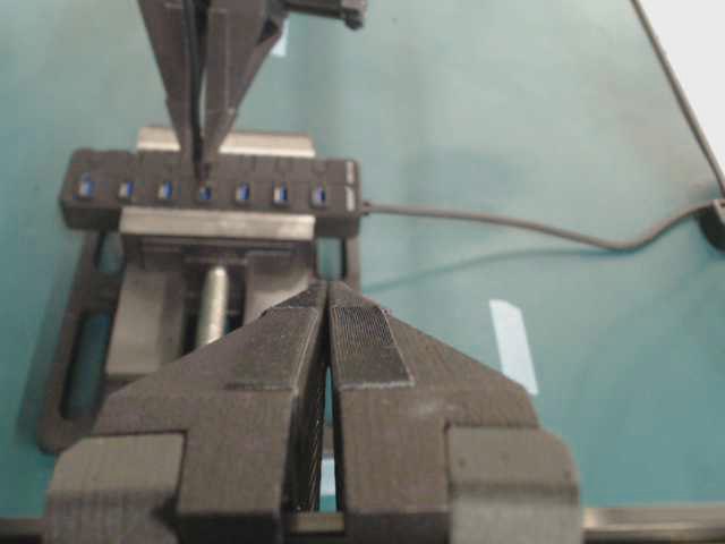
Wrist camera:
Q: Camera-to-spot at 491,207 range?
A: 42.4 cm
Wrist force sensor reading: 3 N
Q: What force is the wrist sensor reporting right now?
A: The wrist force sensor is reporting 3 N.
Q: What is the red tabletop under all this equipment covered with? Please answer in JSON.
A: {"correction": "The tabletop isn't red; it is teal green.", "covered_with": "a few strips of pale tape and the equipment"}
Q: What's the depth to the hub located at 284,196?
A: 34.2 cm
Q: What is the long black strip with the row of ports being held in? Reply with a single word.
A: Vise
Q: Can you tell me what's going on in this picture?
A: A dark gripper points toward a black USB hub clamped in a vise on a teal surface, while another dark gripper reaches down to the hub from the far side.
